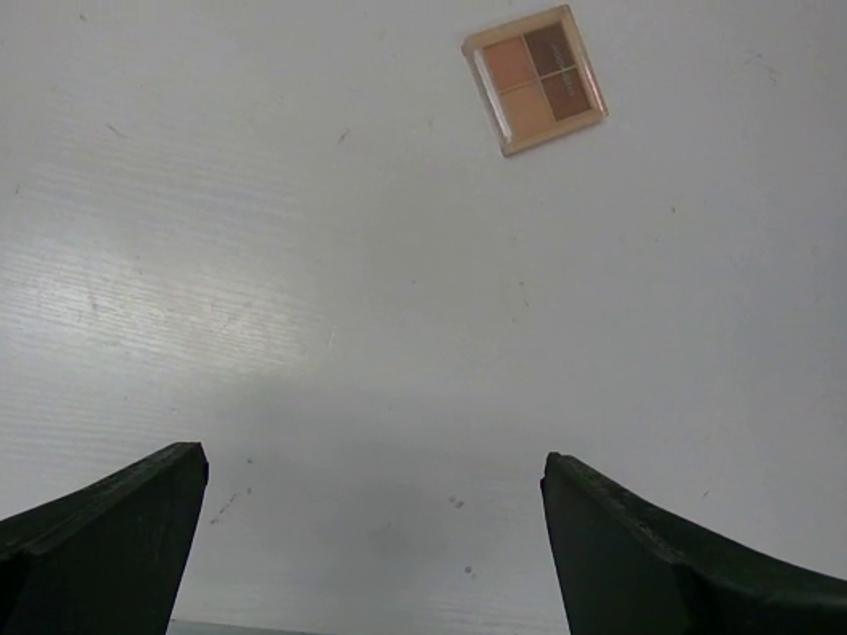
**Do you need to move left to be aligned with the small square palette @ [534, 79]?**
no

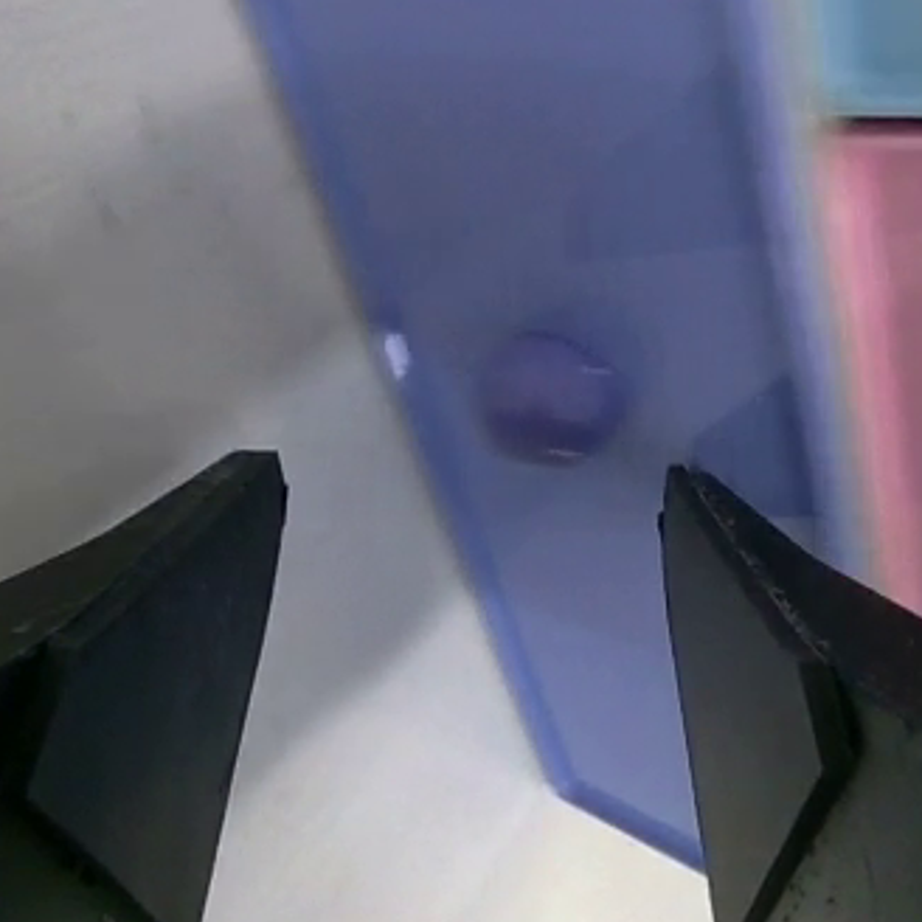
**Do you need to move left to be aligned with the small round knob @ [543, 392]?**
no

